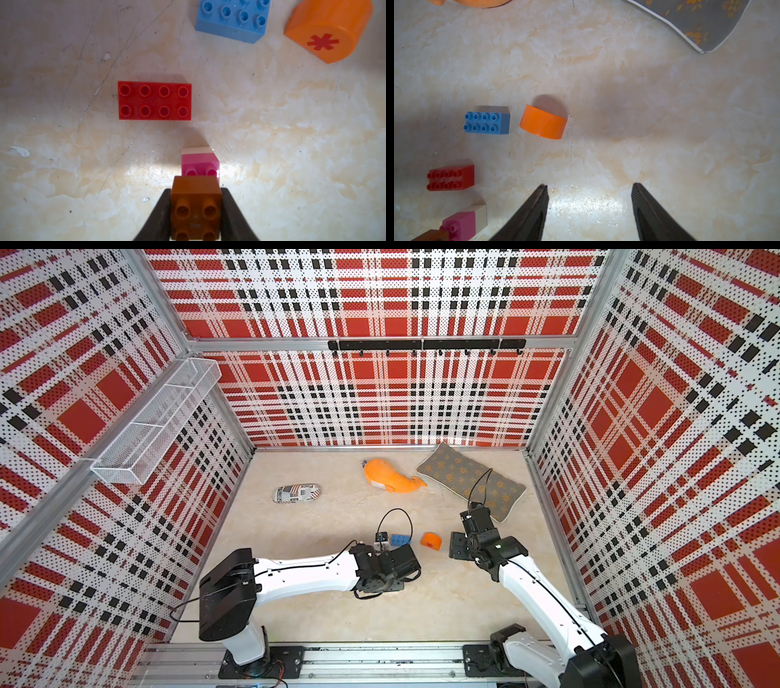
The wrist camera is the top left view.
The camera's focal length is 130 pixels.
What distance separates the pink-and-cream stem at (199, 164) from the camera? 10.9cm from the camera.
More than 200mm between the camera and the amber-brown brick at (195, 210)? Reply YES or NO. NO
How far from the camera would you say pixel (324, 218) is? The camera is 17.4cm from pixel (324, 218).
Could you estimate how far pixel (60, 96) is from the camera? Roughly 12.9cm.
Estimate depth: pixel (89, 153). Looks like 13.6cm.
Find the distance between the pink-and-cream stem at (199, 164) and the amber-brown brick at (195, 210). They're about 3.4cm apart.
